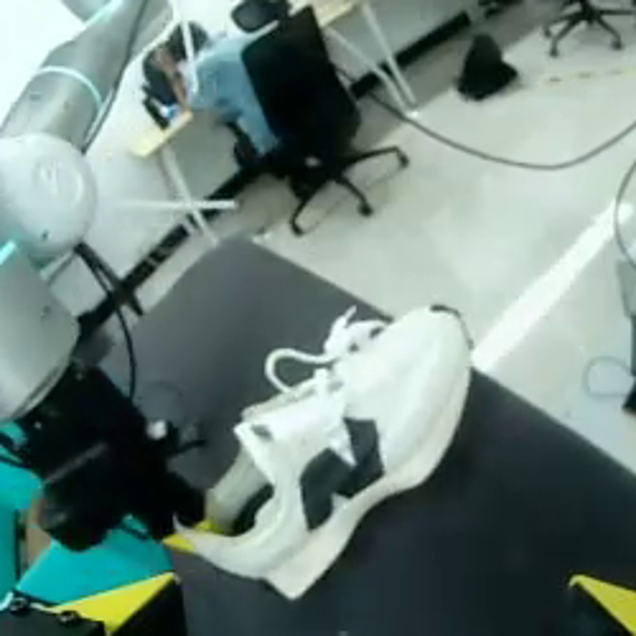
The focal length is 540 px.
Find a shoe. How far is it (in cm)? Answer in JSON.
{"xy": [352, 436], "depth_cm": 41.5}
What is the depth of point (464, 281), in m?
1.81
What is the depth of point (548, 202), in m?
1.85
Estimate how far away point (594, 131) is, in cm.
200.3
